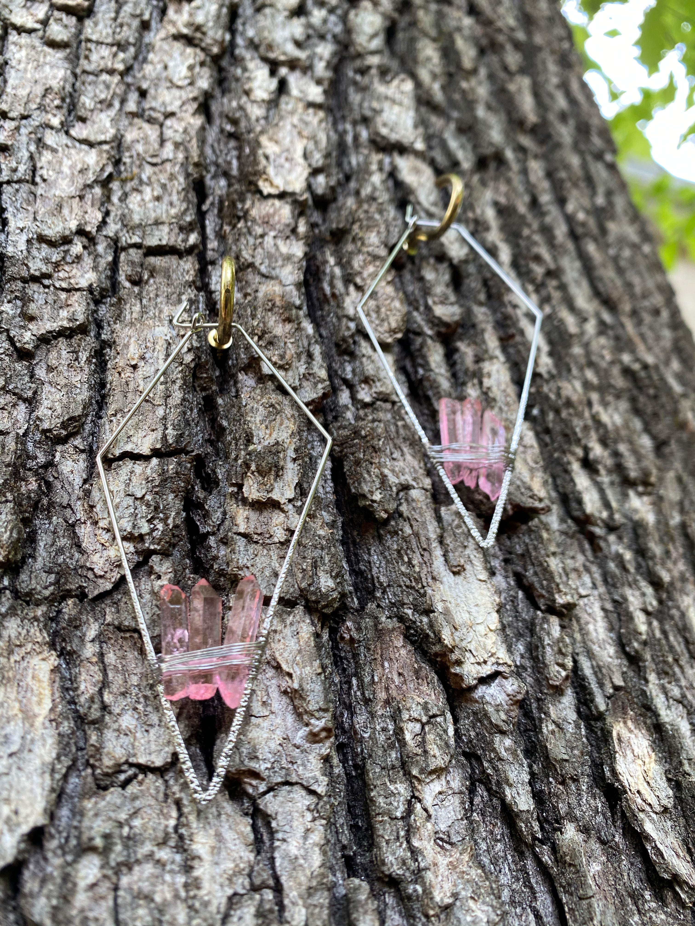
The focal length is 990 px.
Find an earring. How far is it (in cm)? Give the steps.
Position in the image: (200, 613)
Endpoints: (200, 802), (226, 257)
Size in pixels = sqrt((226 - 200)^2 + (802 - 257)^2) = 546 px
Actual size: about 6.8 cm
Depth = focal length * actual size / size in pixels = 990 * 6.8 / 546 = 12.3 cm
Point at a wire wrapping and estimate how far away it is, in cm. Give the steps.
Position in the image: (209, 658)
Endpoints: (159, 666), (260, 649)
Size in pixels = sqrt((260 - 159)^2 + (666 - 649)^2) = 102 px
Actual size: about 1.3 cm
Depth = focal length * actual size / size in pixels = 990 * 1.3 / 102 = 12.6 cm
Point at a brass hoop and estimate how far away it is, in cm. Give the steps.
Position in the image: (225, 307)
Endpoints: (220, 349), (230, 257)
Size in pixels = sqrt((230 - 220)^2 + (349 - 257)^2) = 93 px
Actual size: about 1.3 cm
Depth = focal length * actual size / size in pixels = 990 * 1.3 / 93 = 13.8 cm
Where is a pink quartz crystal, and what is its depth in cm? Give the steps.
Position in the image: (240, 634)
Endpoints: (228, 707), (251, 576)
Size in pixels = sqrt((251 - 228)^2 + (707 - 576)^2) = 133 px
Actual size: about 1.7 cm
Depth = focal length * actual size / size in pixels = 990 * 1.7 / 133 = 12.7 cm
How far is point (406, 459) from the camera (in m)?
0.145
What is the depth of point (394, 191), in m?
0.170
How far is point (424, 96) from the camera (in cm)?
18.1
